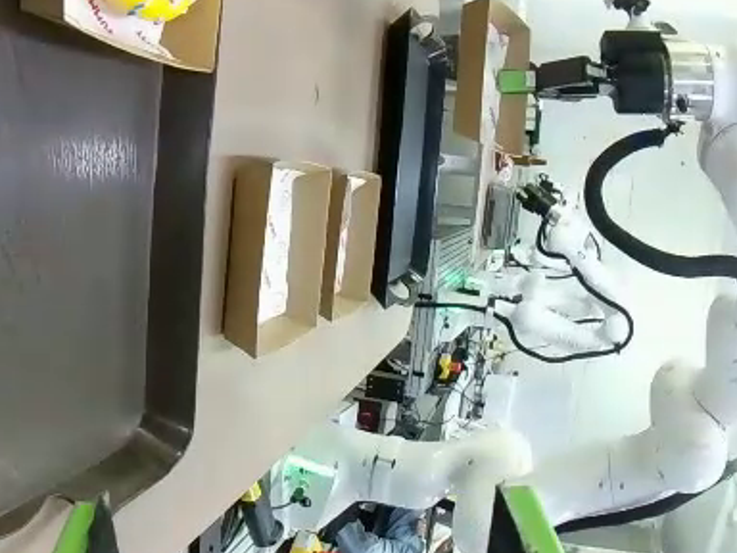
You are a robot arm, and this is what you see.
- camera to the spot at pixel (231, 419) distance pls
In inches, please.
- 21 inches
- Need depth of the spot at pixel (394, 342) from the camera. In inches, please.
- 43 inches
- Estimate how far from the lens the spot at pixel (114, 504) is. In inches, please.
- 14 inches
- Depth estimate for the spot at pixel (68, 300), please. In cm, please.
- 32 centimetres
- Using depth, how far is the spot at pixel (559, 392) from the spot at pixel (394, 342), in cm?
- 196 centimetres
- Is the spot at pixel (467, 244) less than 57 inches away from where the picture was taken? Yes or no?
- No
